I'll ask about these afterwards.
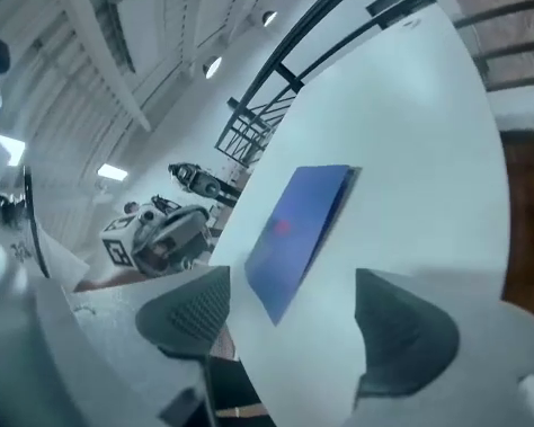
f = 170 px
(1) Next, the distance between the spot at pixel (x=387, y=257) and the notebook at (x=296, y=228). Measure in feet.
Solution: 0.4ft
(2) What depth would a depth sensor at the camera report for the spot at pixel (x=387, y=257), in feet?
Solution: 0.4ft
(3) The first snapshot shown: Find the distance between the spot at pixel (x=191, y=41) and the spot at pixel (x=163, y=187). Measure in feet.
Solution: 11.2ft
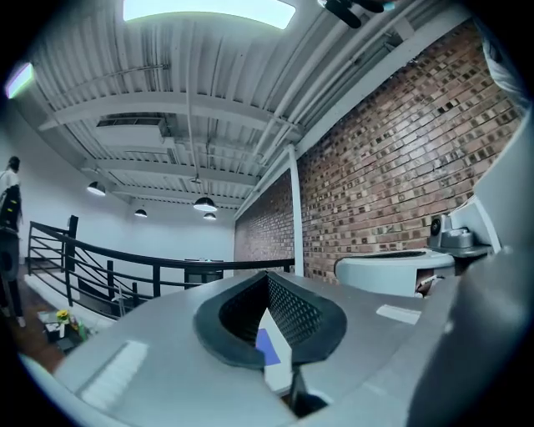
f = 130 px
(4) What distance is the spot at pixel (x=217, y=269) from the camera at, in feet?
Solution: 3.6ft
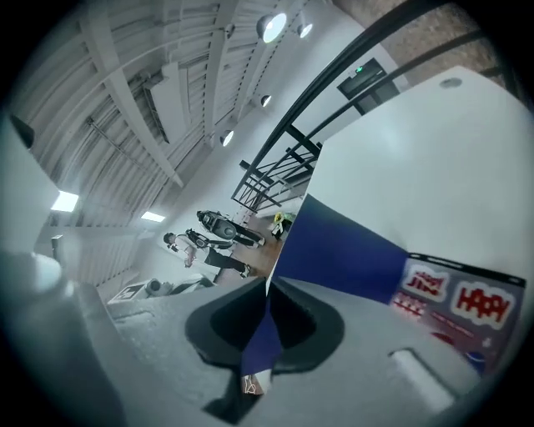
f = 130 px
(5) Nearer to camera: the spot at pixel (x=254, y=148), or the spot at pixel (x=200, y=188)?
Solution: The spot at pixel (x=200, y=188)
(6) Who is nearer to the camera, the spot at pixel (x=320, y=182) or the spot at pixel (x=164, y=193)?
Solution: The spot at pixel (x=320, y=182)
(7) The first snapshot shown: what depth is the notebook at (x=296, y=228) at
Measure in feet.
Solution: 0.8ft
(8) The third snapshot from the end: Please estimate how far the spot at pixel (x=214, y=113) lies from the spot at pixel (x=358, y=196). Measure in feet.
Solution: 16.7ft
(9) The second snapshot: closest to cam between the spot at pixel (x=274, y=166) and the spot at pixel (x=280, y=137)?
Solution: The spot at pixel (x=280, y=137)
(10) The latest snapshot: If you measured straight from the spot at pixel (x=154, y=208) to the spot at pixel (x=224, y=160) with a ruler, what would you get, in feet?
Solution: 9.6ft
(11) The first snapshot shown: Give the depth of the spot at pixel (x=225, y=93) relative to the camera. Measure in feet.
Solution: 13.7ft
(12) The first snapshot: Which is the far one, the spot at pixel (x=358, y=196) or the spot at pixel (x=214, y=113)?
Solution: The spot at pixel (x=214, y=113)
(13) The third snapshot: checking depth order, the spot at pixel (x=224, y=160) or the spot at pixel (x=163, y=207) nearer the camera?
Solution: The spot at pixel (x=163, y=207)
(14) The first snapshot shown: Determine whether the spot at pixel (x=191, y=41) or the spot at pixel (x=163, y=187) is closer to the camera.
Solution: The spot at pixel (x=191, y=41)
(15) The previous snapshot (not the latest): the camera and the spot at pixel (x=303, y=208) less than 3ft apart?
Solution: No
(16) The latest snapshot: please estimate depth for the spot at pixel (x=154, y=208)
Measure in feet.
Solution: 10.4ft
